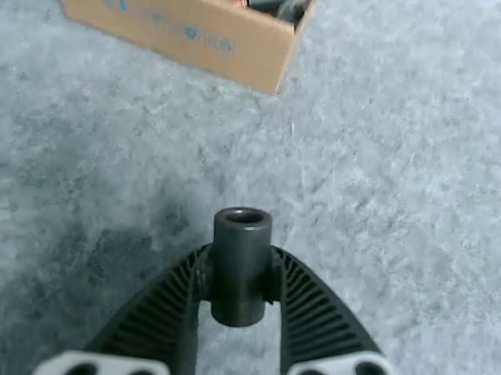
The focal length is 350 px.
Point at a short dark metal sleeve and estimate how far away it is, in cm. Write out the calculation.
Position in the image: (243, 273)
Edge pixels: (234, 326), (247, 208)
Size in pixels = √((247 - 234)² + (326 - 208)²) = 119 px
Actual size ≈ 3.9 cm
Depth = focal length × actual size / size in pixels = 350 × 3.9 / 119 = 11.5 cm
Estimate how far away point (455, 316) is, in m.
0.18
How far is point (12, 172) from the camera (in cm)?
17.8
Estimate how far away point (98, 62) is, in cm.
22.4
